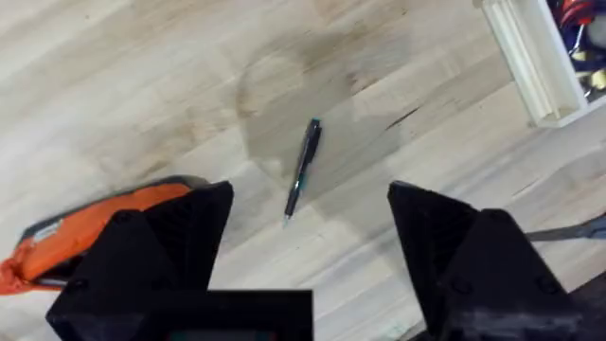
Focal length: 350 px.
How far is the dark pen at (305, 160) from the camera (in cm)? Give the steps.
Actual span: about 13.5 cm
Endpoints: (289, 220), (317, 119)
Span in the image = sqrt((317 - 289)^2 + (220 - 119)^2) = 105 px
Depth = focal length * actual span / span in the image = 350 * 13.5 / 105 = 45.0 cm
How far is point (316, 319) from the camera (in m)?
0.47
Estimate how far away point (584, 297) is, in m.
0.48
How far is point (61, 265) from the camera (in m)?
0.35
